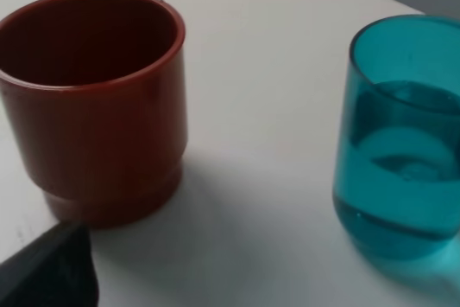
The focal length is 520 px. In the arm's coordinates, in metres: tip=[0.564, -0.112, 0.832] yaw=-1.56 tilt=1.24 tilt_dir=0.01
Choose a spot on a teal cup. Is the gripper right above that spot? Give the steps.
Teal cup: at (429, 135)
Where the gripper would land: below the picture
Gap right in the picture ≈ 0.059 m
Gap up in the picture ≈ 0.072 m
Picture right, in the arm's axes = (cos(yaw), sin(yaw)) = (cos(-1.56), sin(-1.56)) = (0.011, -1.000)
Picture up, in the arm's axes = (-sin(yaw), cos(yaw)) = (1.000, 0.011)
Move = gap right · picture right + gap up · picture up = 0.059 · (0.011, -1.000) + 0.072 · (1.000, 0.011) = (0.073, -0.058) m
Target = tip + move = (0.564, -0.112) + (0.073, -0.058) = (0.637, -0.170) m
Distance to move = √(0.073² + (-0.058)²) = 0.093 m
Lined up (within 0.02 m)? 0.093 ≥ 0.02, so no
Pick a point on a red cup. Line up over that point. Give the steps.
Red cup: at (93, 104)
Where the gripper would land: below the picture
Gap right in the picture ≈ -0.069 m
Gap up in the picture ≈ 0.080 m
Picture right, in the arm's axes = (cos(yaw), sin(yaw)) = (cos(-1.56), sin(-1.56)) = (0.011, -1.000)
Picture up, in the arm's axes = (-sin(yaw), cos(yaw)) = (1.000, 0.011)
Move = gap right · picture right + gap up · picture up = -0.069 · (0.011, -1.000) + 0.080 · (1.000, 0.011) = (0.079, 0.070) m
Target = tip + move = (0.564, -0.112) + (0.079, 0.070) = (0.643, -0.042) m
Distance to move = √(0.079² + 0.070²) = 0.106 m
Lined up already (within 0.02 m)? 0.106 ≥ 0.02, so no
